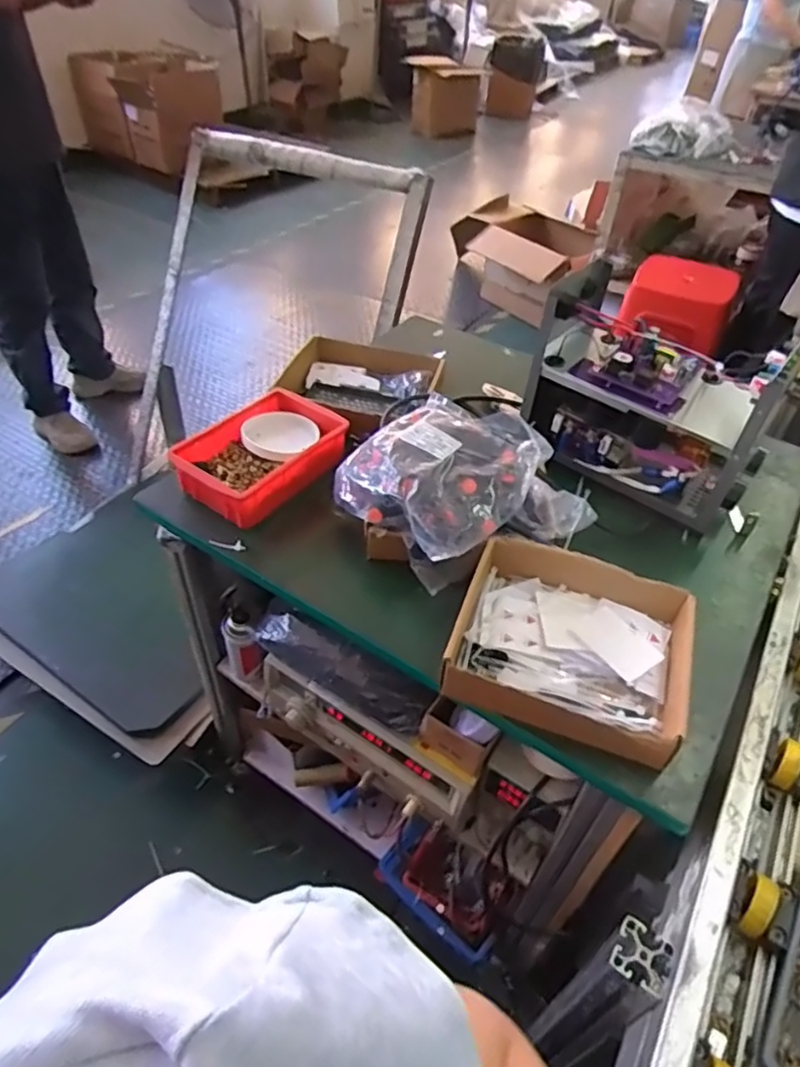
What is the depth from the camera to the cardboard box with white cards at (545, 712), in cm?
62.5
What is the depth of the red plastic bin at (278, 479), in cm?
82.8
